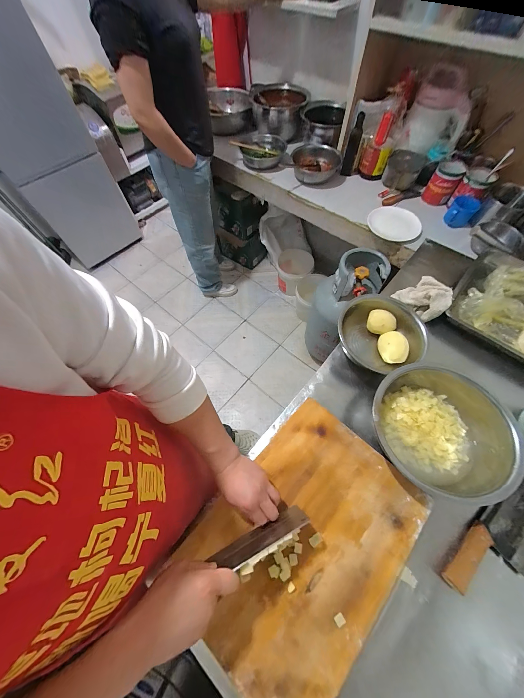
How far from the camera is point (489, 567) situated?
0.442m

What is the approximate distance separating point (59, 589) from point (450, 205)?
1.390 metres

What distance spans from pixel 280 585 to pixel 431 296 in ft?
2.378

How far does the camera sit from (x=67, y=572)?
0.215 metres

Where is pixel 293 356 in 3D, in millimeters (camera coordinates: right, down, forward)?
(195, 44, 1510)

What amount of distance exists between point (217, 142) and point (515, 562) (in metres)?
1.742

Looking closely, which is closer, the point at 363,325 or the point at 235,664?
the point at 235,664

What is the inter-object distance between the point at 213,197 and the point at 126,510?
1.608m

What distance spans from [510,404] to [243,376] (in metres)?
1.133

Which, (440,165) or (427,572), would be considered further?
(440,165)

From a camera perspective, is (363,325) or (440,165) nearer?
(363,325)

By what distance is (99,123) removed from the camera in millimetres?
1592

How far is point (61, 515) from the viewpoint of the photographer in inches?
8.06

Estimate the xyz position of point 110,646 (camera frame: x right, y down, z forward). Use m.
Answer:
(-0.161, 0.316, 0.256)

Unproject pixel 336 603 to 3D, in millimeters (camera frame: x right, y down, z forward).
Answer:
(127, 431, 410)

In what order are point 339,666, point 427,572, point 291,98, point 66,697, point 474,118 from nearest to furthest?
point 66,697 → point 339,666 → point 427,572 → point 474,118 → point 291,98

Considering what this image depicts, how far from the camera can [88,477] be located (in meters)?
0.234

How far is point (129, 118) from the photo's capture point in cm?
134.1

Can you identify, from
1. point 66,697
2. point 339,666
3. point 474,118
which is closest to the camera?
point 66,697

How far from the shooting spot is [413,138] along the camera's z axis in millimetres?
982

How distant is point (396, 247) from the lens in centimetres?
91.9

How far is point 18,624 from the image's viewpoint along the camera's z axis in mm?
188

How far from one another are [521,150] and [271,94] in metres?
1.017
